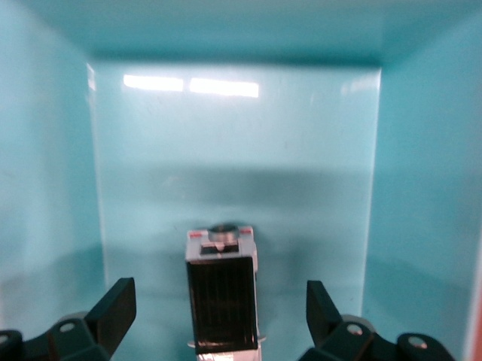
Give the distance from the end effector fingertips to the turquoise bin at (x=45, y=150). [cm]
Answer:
I estimate 13.0cm.
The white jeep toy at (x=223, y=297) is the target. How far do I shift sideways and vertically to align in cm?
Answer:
Go 0.2cm left and 1.7cm down.
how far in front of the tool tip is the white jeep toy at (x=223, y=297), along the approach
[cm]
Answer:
Approximately 2.1cm.
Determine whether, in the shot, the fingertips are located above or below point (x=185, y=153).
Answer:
In the shot, the fingertips are below point (x=185, y=153).
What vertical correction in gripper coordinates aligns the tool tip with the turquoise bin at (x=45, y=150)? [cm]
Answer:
The gripper should go 7.7cm up.
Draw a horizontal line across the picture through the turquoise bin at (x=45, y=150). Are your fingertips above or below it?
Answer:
The fingertips appear below the turquoise bin at (x=45, y=150) in the picture.
